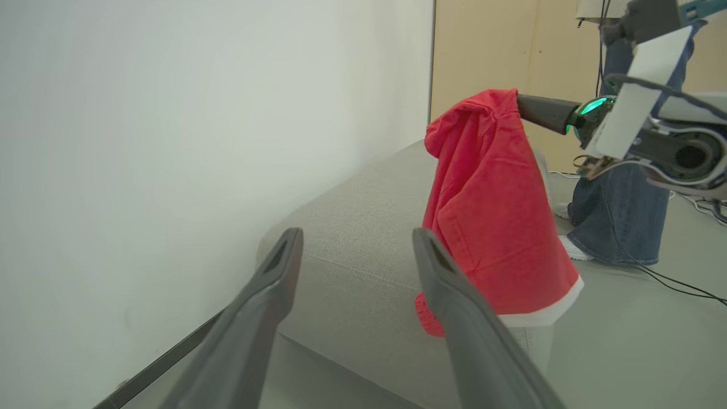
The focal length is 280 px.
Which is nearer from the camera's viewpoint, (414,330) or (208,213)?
(414,330)

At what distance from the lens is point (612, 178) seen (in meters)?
0.81

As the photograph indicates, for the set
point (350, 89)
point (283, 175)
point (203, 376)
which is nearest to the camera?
point (203, 376)

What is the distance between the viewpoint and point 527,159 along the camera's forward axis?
22.8 centimetres

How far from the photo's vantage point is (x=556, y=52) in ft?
4.73

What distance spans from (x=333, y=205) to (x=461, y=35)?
59.00 inches

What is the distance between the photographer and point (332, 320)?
0.47 m

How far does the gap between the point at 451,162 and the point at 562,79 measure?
5.450 ft

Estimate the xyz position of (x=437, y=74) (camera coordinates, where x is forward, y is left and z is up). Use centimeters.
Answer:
(170.8, -45.9, 76.1)

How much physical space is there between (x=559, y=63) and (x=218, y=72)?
1663 millimetres

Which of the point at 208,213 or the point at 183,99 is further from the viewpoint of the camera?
the point at 208,213

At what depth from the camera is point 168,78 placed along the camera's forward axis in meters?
0.55

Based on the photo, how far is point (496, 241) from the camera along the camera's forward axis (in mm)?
240

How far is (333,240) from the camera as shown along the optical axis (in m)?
0.50

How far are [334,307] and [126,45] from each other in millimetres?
595

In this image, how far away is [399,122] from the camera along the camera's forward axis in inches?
60.29

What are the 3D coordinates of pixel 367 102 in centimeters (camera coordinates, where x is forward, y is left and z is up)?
(121.8, -2.4, 41.6)

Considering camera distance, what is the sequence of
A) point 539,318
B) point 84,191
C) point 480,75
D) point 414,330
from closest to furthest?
point 539,318 → point 414,330 → point 84,191 → point 480,75

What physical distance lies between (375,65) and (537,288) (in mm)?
1185

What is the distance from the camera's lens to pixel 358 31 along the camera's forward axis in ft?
3.50

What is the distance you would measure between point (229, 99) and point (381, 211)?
1.518ft

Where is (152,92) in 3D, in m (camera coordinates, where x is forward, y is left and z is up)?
(0.536, 0.412, 0.207)

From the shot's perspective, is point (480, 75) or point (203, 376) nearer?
point (203, 376)
